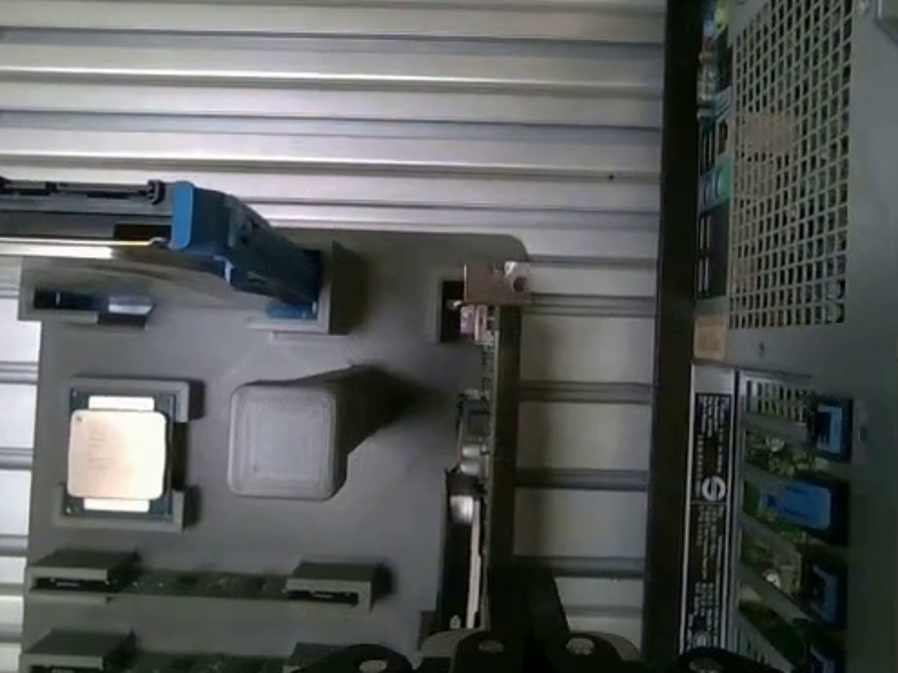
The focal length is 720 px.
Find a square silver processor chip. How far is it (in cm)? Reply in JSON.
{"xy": [115, 443], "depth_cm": 30.5}
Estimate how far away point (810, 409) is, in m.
0.192
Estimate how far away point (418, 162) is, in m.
0.330
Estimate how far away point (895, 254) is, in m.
0.161
